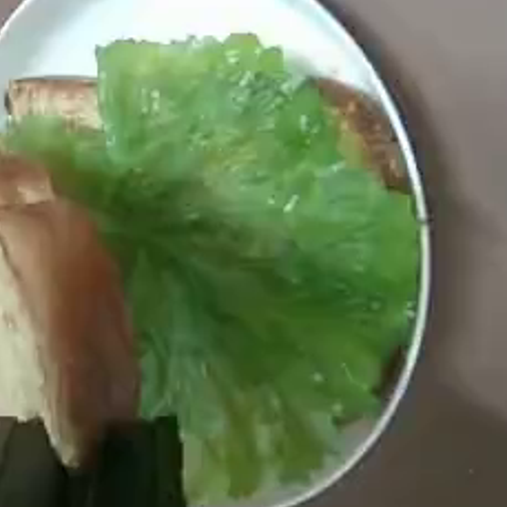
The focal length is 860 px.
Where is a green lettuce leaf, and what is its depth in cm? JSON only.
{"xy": [268, 251], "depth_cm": 22.9}
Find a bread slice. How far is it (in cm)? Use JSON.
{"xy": [56, 96], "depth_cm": 28.8}
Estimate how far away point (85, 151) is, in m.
0.262
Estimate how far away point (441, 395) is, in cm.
23.9
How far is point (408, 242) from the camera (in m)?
0.217
